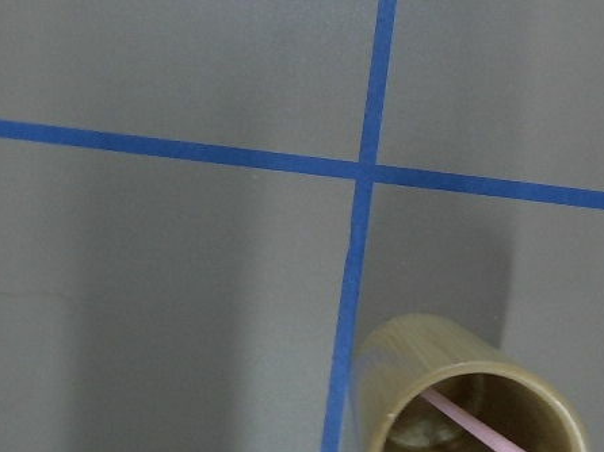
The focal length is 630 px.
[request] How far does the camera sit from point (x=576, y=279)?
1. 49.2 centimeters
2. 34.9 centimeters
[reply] 2. 34.9 centimeters
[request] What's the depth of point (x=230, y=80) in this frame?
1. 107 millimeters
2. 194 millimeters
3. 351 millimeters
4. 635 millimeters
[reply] 3. 351 millimeters
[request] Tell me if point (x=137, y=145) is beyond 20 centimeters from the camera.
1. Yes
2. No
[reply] 1. Yes
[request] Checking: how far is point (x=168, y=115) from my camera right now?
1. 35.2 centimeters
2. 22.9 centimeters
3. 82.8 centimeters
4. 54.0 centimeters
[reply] 1. 35.2 centimeters
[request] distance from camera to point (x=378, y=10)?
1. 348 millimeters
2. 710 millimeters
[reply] 1. 348 millimeters
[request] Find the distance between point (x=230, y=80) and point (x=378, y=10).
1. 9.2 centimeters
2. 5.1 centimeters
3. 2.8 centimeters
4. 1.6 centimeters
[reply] 1. 9.2 centimeters
